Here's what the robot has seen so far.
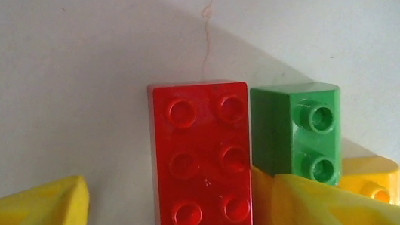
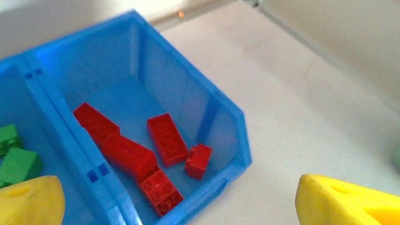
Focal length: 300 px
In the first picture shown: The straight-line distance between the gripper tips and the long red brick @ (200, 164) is 1 centimeter.
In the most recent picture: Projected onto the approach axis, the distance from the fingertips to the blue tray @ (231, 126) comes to 20 centimeters.
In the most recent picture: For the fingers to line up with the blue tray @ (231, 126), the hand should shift 6 centimeters right.
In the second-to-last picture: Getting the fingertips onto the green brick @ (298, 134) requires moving 4 centimeters right, 2 centimeters up and 1 centimeter forward.
